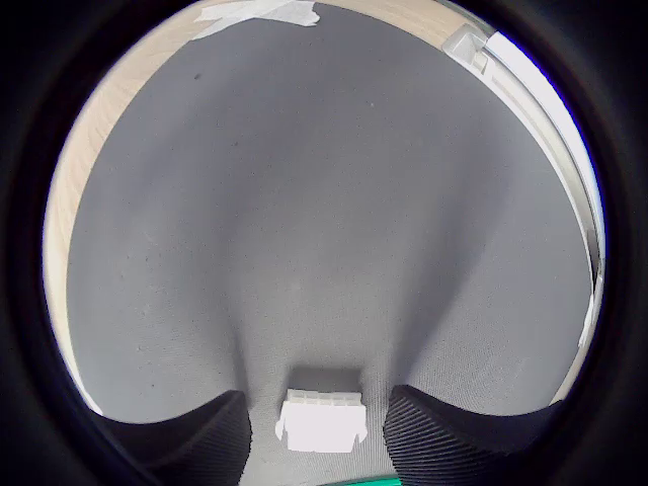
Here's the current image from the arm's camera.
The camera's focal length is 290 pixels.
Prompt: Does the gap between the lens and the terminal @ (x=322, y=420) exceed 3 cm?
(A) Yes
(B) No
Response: (A) Yes

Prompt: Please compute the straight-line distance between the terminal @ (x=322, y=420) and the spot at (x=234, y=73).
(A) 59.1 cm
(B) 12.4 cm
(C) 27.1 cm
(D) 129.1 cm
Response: (B) 12.4 cm

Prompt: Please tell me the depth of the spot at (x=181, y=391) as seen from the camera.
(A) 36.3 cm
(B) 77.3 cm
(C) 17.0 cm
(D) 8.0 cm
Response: (D) 8.0 cm

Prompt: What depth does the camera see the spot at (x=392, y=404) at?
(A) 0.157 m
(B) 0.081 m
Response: (B) 0.081 m

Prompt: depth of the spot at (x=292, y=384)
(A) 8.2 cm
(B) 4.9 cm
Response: (A) 8.2 cm

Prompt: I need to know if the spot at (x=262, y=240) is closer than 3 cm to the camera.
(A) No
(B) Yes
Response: (A) No

